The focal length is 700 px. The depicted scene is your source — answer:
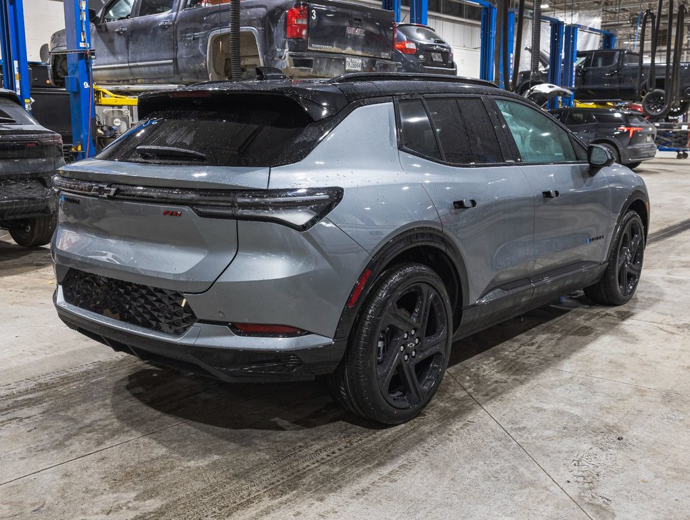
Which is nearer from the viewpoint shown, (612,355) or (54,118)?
(612,355)

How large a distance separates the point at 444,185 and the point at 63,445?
2.14m

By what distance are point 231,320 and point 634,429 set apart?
77.3 inches

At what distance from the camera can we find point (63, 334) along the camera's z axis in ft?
15.6

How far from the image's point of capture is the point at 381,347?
3221 millimetres

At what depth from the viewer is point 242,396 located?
370 centimetres

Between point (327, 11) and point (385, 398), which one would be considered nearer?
point (385, 398)

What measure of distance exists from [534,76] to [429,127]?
4.12m

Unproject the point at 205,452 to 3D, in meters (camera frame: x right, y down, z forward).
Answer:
(-0.61, 0.84, 3.05)

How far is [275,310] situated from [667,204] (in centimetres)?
1073

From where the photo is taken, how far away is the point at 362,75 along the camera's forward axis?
135 inches

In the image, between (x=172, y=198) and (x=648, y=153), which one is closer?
(x=172, y=198)

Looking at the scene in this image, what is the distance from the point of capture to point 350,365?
10.1 ft

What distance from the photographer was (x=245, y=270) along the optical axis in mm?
2758

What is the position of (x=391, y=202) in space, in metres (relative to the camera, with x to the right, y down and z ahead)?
(0.21, -0.26, 3.10)

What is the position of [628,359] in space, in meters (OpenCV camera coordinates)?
(1.73, 0.61, 4.27)

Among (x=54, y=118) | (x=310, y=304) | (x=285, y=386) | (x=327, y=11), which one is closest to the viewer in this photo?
(x=310, y=304)

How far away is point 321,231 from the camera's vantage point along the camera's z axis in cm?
280

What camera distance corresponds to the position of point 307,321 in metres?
2.84

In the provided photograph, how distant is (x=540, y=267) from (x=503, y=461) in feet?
5.23

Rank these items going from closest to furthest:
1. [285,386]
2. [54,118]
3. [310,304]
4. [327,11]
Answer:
[310,304], [285,386], [327,11], [54,118]

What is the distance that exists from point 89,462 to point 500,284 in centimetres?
228

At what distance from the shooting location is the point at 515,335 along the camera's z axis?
189 inches
